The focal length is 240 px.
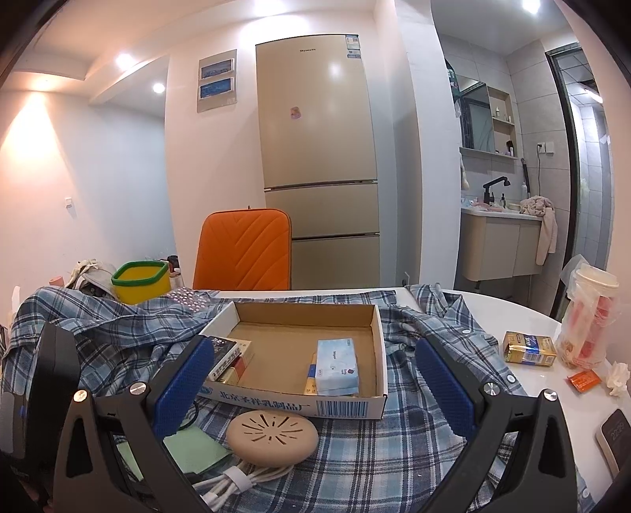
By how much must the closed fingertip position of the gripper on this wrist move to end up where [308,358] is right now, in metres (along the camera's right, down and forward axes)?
(-0.011, 0.087, 0.181)

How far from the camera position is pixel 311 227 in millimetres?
1106

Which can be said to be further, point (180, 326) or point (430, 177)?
point (430, 177)

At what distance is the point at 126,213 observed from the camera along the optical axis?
2.253 metres

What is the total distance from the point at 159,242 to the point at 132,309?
315.9 cm

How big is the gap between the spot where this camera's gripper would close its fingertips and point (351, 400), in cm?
11.3

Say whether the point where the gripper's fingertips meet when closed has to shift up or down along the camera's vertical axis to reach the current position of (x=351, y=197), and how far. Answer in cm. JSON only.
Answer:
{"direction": "up", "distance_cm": 34.4}

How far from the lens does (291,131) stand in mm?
967

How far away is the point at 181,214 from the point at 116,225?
1.437 metres

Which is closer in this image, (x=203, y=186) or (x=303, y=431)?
(x=303, y=431)

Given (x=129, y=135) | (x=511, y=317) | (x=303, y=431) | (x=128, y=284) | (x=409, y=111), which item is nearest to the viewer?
(x=303, y=431)

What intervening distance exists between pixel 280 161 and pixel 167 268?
2.432 feet

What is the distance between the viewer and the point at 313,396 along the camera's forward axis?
7.87 inches

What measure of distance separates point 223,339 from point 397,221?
60.11 inches

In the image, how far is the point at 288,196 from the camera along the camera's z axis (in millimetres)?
1065

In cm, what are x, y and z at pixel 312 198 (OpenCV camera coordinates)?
(-1.6, -30.4, 106.2)

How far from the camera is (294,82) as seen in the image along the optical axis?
0.884m

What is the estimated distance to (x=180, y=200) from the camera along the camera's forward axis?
1.587 meters

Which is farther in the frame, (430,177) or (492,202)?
(492,202)

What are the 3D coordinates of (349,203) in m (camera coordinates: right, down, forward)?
(0.151, -0.285, 1.060)

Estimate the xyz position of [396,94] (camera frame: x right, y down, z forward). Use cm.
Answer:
(50.3, -106.5, 116.8)

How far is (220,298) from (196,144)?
4.929 ft

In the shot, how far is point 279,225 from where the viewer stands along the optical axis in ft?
1.837

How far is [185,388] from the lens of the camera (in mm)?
74

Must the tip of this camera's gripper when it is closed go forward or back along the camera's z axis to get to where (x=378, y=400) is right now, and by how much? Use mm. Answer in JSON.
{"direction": "forward", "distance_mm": 63}

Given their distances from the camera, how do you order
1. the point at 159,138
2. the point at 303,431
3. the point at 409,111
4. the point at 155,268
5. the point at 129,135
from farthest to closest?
the point at 159,138
the point at 129,135
the point at 409,111
the point at 155,268
the point at 303,431

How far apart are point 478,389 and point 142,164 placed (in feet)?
11.731
